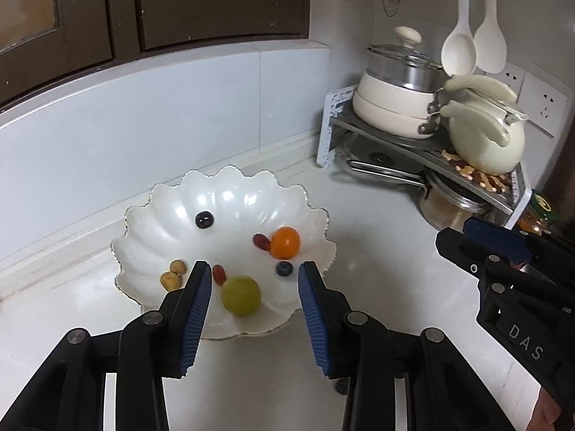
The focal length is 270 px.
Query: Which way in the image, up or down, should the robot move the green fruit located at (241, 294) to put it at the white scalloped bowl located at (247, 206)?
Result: up
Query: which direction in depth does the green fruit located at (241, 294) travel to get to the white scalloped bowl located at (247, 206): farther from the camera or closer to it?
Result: farther
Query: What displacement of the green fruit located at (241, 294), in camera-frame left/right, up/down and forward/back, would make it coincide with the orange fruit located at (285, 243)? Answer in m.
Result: right 0.055 m; up 0.049 m; forward 0.062 m
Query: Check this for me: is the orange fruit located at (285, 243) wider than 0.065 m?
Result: no
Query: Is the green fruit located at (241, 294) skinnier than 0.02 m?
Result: no
